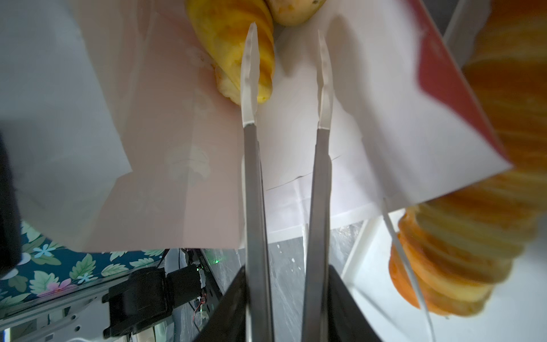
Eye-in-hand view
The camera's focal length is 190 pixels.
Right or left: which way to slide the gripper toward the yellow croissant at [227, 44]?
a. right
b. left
b
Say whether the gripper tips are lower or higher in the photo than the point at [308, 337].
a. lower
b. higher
b
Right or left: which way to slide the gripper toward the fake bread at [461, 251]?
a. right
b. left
a
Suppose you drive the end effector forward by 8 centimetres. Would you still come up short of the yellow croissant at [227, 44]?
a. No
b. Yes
b
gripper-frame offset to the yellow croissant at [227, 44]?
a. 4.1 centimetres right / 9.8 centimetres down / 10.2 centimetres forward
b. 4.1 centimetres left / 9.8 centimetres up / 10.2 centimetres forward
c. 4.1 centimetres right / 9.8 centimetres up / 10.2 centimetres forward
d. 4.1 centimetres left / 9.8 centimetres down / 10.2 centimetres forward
b
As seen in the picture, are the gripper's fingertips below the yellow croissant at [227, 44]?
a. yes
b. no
a
